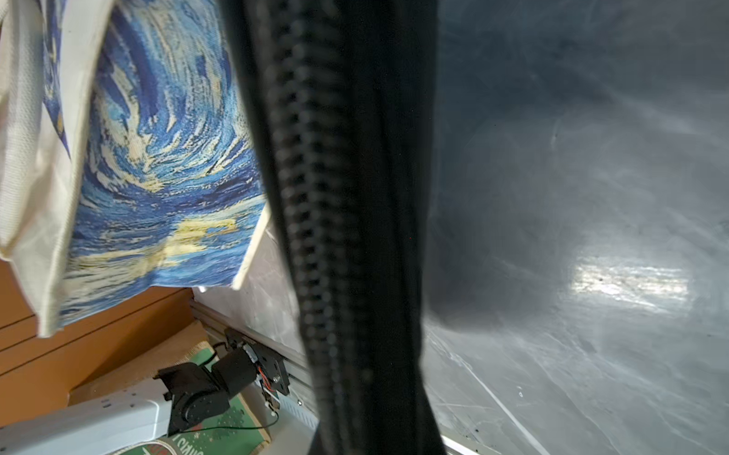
estimated depth of the surface at (610, 105): 13.8 cm
the surface at (60, 361) depth value: 63.8 cm
farther-by the surface at (499, 206) vs the surface at (726, 86): 7.7 cm
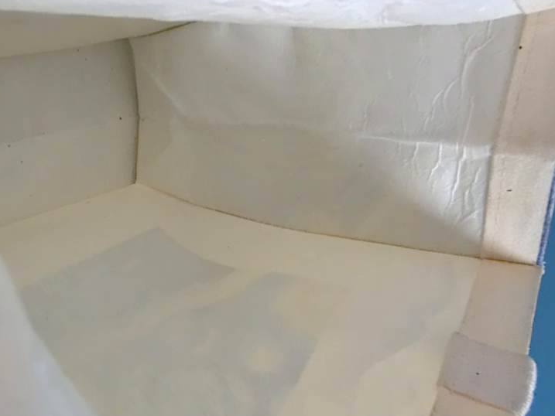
estimated depth of the surface at (97, 184): 35.4 cm
the surface at (539, 103) depth value: 26.0 cm
farther-by the surface at (203, 134) vs the surface at (419, 81): 6.9 cm
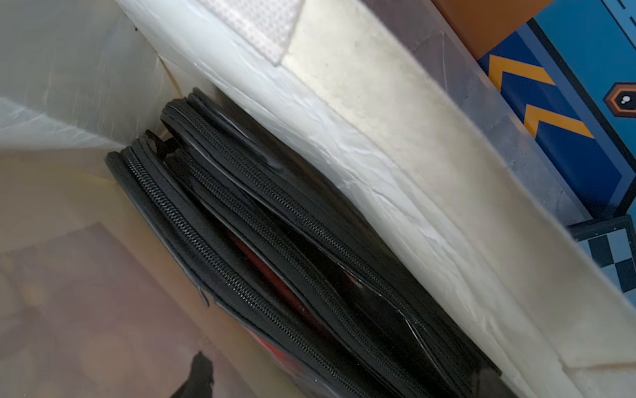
estimated depth of the surface at (368, 130): 8.9 cm
the surface at (253, 187) depth value: 20.2 cm
farther-by the surface at (151, 149) vs the surface at (418, 140): 12.2 cm
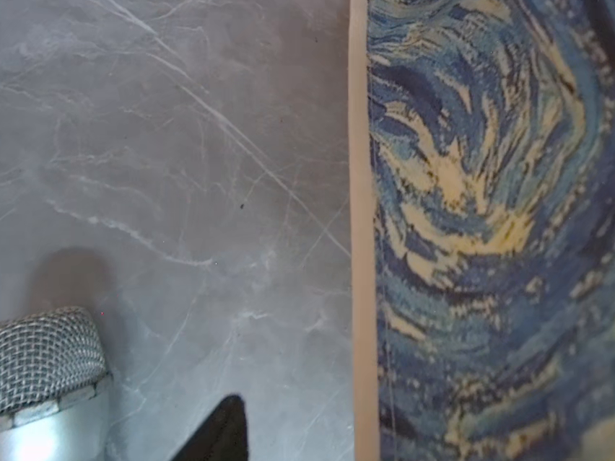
estimated depth of the surface at (222, 273): 24.6 cm
the surface at (63, 174) depth value: 26.3 cm
